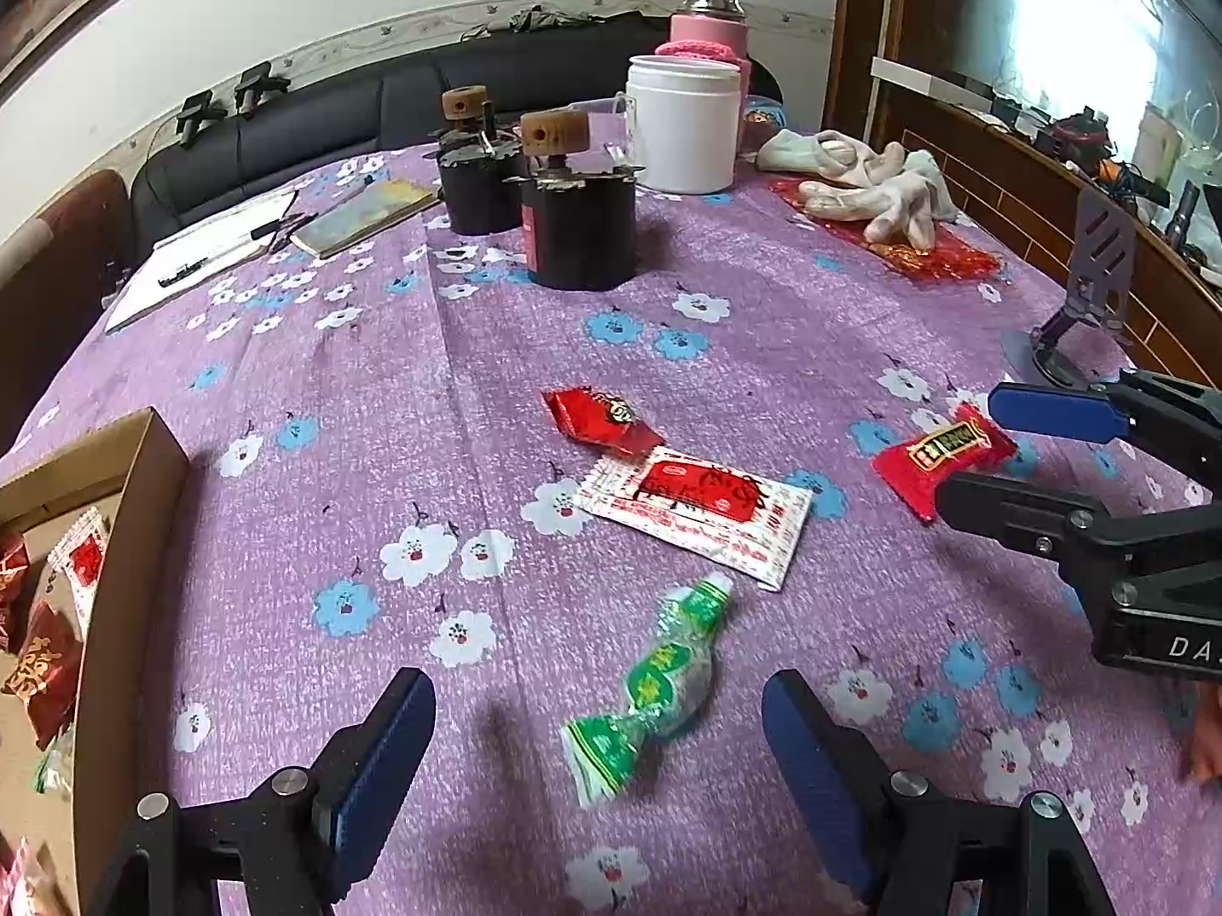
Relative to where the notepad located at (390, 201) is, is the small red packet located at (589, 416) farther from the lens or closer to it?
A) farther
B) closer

B

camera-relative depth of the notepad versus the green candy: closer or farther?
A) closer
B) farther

B

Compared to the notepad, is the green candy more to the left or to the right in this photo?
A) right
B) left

A

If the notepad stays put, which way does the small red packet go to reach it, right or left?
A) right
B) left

B

